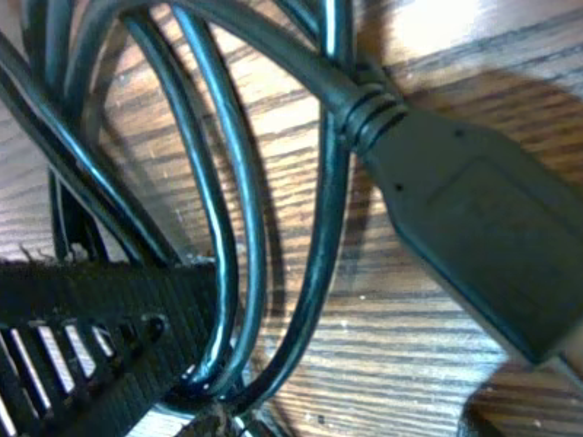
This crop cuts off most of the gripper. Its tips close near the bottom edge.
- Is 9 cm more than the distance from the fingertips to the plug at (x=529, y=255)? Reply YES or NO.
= YES
